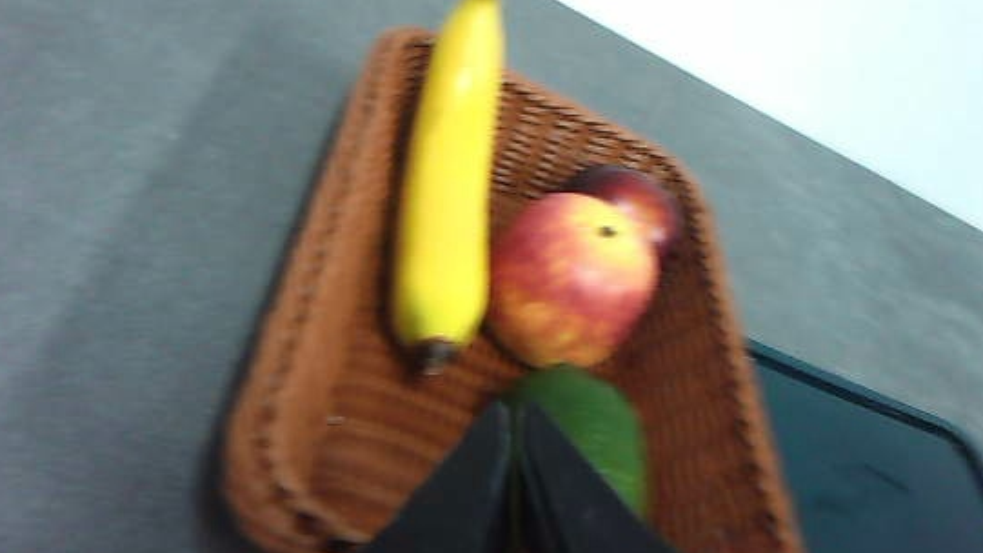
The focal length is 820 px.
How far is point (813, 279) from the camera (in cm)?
60.1
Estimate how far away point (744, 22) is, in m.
0.758
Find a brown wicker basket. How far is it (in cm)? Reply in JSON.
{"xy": [338, 432], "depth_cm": 29.0}
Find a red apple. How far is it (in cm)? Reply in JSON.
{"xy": [571, 264], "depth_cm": 32.5}
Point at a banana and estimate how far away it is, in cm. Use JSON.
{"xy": [442, 219], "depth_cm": 33.4}
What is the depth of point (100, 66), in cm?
37.4
